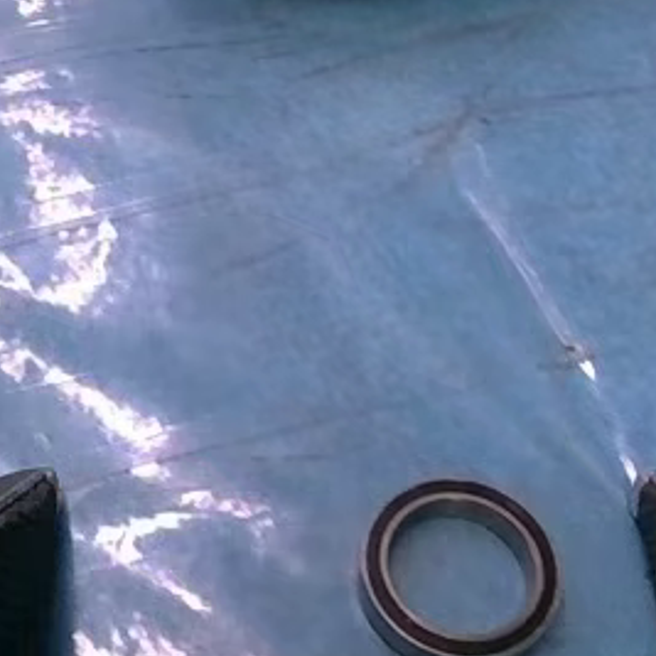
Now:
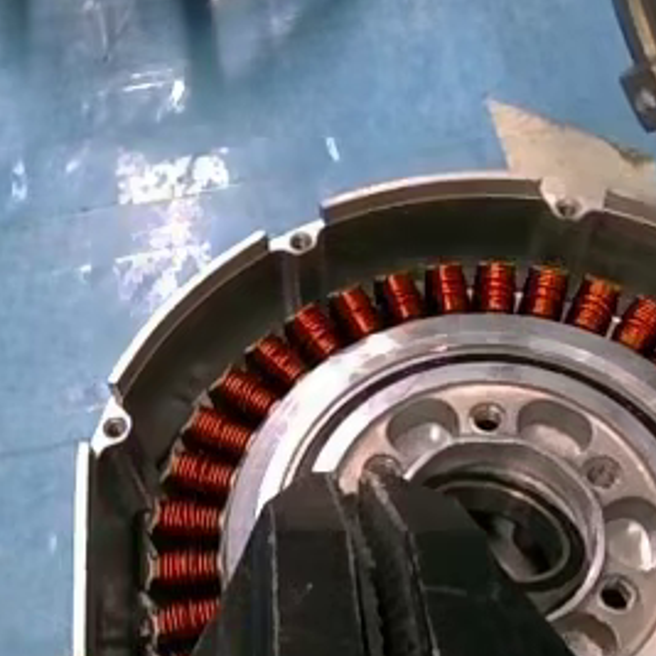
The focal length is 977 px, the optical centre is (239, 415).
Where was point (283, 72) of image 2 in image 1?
out of view
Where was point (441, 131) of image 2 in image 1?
out of view
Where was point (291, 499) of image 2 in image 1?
on the gripper
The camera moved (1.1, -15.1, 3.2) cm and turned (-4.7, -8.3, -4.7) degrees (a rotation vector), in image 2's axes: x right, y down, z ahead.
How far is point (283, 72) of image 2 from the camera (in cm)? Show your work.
Match in image 1: out of view, so can't triangulate
Estimated depth ≈ 18.5 cm
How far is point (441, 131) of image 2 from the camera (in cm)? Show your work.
Match in image 1: out of view, so can't triangulate
Estimated depth ≈ 17.4 cm
